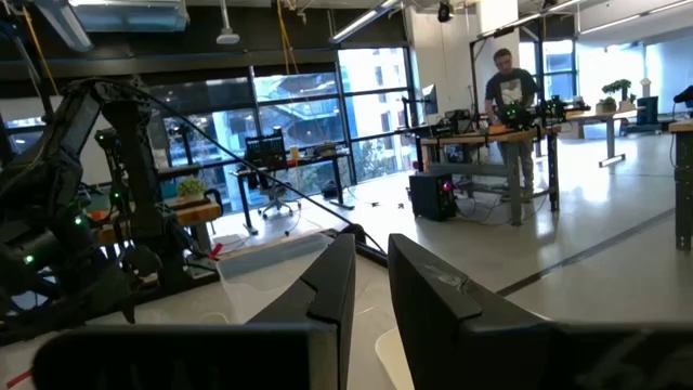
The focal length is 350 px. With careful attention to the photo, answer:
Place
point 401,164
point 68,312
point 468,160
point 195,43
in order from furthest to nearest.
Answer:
1. point 401,164
2. point 195,43
3. point 468,160
4. point 68,312

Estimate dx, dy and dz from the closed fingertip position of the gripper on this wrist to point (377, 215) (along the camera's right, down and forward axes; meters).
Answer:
(0.385, 0.257, 4.056)

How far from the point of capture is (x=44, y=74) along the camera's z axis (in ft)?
11.497

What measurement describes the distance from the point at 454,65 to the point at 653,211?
2.984 m

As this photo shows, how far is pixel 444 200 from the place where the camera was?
354.8 cm

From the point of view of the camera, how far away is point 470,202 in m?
3.692

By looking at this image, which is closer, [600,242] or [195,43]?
[600,242]

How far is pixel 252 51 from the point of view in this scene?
4.343 m

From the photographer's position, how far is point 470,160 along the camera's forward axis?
362.7cm

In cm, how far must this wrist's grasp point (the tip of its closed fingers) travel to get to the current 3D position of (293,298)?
4.7

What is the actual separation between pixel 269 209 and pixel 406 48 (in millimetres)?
3091

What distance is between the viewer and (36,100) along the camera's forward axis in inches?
136.73

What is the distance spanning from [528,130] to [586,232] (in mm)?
943

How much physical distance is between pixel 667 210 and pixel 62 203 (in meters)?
3.919

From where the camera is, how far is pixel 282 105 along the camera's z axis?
4.564m

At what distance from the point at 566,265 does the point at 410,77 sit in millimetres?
3700

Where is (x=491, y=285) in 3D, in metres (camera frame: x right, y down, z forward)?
(0.905, 0.576, 2.153)

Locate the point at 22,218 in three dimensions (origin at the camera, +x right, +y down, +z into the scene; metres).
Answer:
(-0.401, 0.033, 0.433)

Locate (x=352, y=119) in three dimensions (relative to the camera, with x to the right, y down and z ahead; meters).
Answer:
(0.122, -1.015, 4.979)

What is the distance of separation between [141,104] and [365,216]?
143.07 inches

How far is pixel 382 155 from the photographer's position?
5179 millimetres

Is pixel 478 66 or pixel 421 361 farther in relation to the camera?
pixel 478 66

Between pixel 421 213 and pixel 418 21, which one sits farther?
pixel 418 21

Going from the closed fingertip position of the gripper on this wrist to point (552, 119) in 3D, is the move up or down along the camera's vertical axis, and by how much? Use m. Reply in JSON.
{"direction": "up", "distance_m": 0.699}

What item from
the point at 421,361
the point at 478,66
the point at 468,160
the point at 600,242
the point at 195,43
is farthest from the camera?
the point at 478,66

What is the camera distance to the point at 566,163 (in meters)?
4.707

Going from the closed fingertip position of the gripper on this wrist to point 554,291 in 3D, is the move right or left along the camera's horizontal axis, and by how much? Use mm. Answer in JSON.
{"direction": "right", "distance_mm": 1187}
